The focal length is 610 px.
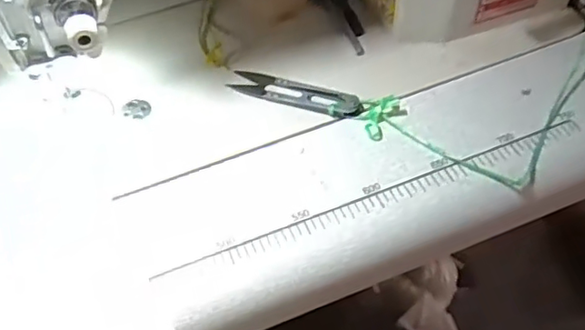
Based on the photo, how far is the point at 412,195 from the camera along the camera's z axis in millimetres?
388

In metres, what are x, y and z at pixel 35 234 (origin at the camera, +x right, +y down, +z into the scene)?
(-0.150, 0.040, 0.347)

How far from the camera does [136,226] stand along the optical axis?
37.1 cm

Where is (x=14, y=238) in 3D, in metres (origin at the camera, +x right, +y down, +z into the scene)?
(-0.159, 0.042, 0.340)

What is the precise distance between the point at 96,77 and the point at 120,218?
0.460 feet

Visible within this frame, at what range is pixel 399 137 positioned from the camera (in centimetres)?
41.3

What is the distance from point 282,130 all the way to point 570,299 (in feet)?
1.88

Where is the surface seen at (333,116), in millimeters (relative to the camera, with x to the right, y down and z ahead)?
(29, -34, 427)

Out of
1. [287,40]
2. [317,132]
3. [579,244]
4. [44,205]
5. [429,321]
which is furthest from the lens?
[579,244]

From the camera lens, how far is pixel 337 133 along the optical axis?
1.377ft

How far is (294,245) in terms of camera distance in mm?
371

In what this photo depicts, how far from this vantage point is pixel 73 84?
449mm

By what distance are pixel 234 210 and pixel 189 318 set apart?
7.3cm

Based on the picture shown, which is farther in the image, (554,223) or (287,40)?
(554,223)

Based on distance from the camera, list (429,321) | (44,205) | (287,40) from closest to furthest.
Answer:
(44,205) → (287,40) → (429,321)

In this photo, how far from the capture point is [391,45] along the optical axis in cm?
47.5

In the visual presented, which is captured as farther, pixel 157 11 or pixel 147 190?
pixel 157 11

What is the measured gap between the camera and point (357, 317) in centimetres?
62.8

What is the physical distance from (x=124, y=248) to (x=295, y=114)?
151 millimetres

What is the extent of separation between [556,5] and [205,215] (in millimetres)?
318

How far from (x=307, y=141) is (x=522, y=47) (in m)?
0.18

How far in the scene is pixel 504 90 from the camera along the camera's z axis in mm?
434
